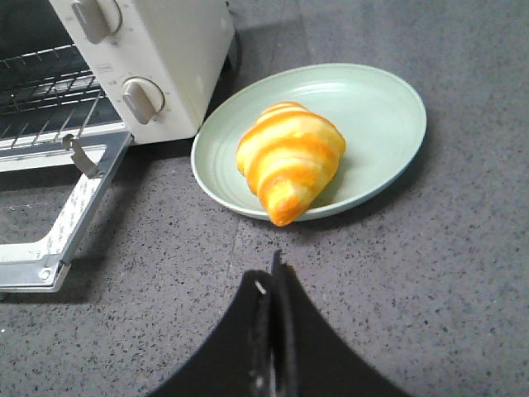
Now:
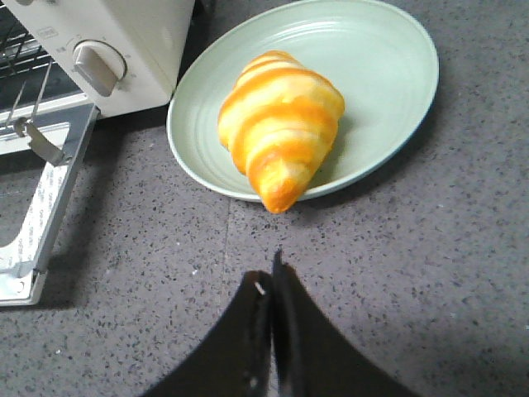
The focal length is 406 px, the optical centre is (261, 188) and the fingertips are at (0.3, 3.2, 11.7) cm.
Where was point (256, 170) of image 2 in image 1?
[266, 188]
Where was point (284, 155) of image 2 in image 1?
[291, 177]
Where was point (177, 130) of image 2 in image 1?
[199, 157]
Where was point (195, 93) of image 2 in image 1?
[218, 130]
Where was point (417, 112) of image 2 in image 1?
[406, 157]
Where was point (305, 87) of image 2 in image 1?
[313, 126]
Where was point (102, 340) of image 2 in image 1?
[109, 331]
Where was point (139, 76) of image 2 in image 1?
[173, 111]
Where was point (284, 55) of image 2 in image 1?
[298, 104]
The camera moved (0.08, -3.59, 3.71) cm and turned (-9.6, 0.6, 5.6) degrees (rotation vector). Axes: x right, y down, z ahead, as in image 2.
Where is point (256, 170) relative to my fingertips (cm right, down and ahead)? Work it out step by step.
In image 1: (266, 188)
Lens distortion: small
Without the rotation = (266, 188) rotated by (9.6, -0.6, -5.6) degrees = (258, 119)
Parallax in y = 119 - 170 = -51 px
Pixels from centre = 119 - 188 = -69 px
Depth = (focal length · move down - pixels from centre · move ahead) / parallax = (406 · (-3.59) - (-69) · 3.71) / (-51) = (-1457.54 - (-255.99)) / (-51) = -1201.55 / (-51) = 23.6 cm
Right of the camera = (x - centre x) · depth / focal length = (256 - 261) · 23.6 / 406 = -0.3 cm
Down from the camera = (y - centre y) · depth / focal length = (170 - 188) · 23.6 / 406 = -1.0 cm
From the fingertips = (right, down, depth) - fingertips = (-0.3, -1.0, 23.6) - (0.3, 3.2, 11.7) = (-0.6, -4.2, 11.9) cm
Would closing now pinch that exact spot? no
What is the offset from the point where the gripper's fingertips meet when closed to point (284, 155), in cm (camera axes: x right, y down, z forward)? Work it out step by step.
In image 1: (291, 177)
Lens distortion: small
Without the rotation = (291, 177) rotated by (9.6, -0.6, -5.6) degrees = (283, 105)
Parallax in y = 105 - 155 = -50 px
Pixels from centre = 105 - 188 = -83 px
Depth = (focal length · move down - pixels from centre · move ahead) / parallax = (406 · (-3.59) - (-83) · 3.71) / (-50) = (-1457.54 - (-307.93)) / (-50) = -1149.61 / (-50) = 23.0 cm
Right of the camera = (x - centre x) · depth / focal length = (284 - 261) · 23.0 / 406 = 1.3 cm
Down from the camera = (y - centre y) · depth / focal length = (155 - 188) · 23.0 / 406 = -1.9 cm
From the fingertips = (right, down, depth) - fingertips = (1.3, -1.9, 23.0) - (0.3, 3.2, 11.7) = (1.0, -5.1, 11.3) cm
Would closing now pinch that exact spot? no
